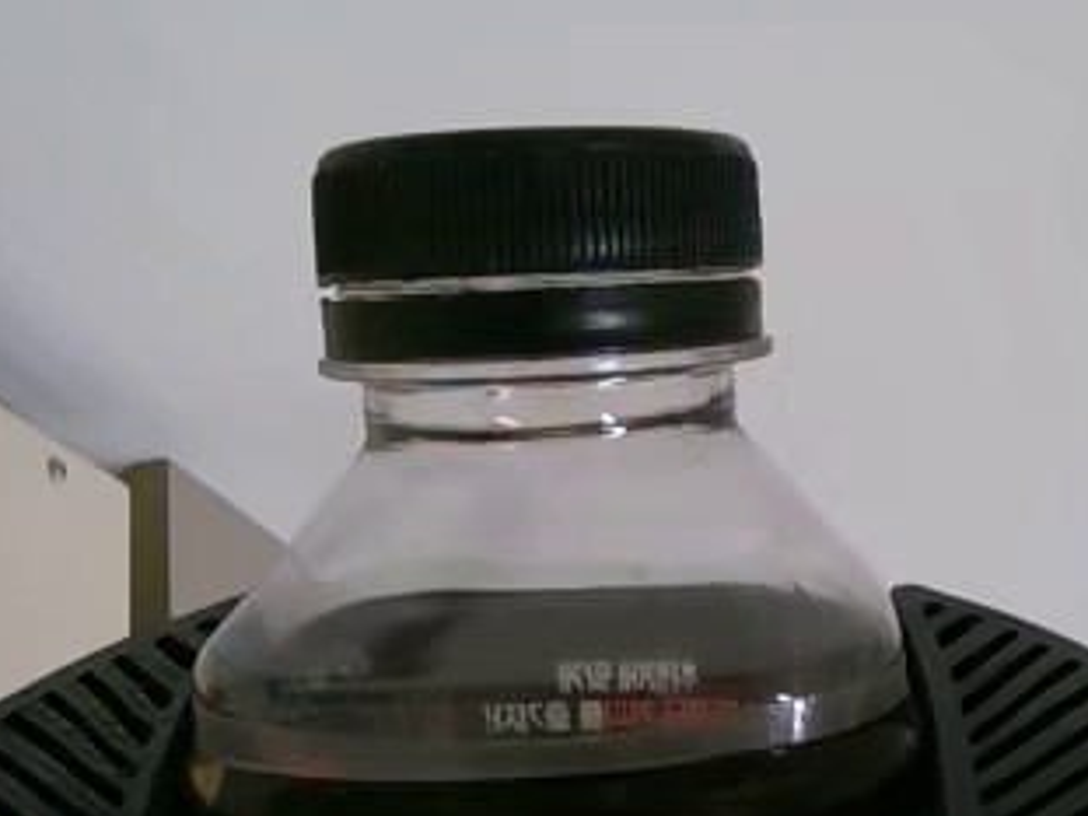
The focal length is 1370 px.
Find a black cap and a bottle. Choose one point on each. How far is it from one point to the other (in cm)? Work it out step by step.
Black cap: pixel (568, 204), depth ≈ 9.8 cm
Bottle: pixel (561, 793), depth ≈ 9.0 cm
Offset in the image plane ≈ 4.1 cm
Depth offset = 9.8 − 9.0 = 0.8 cm
Straight-line distance = √(offset in the image plane² + depth offset²) = √(4.1² + 0.8²) = 4.2 cm
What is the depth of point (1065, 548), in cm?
104.9
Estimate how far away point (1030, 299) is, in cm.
75.9
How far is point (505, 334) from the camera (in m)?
0.10
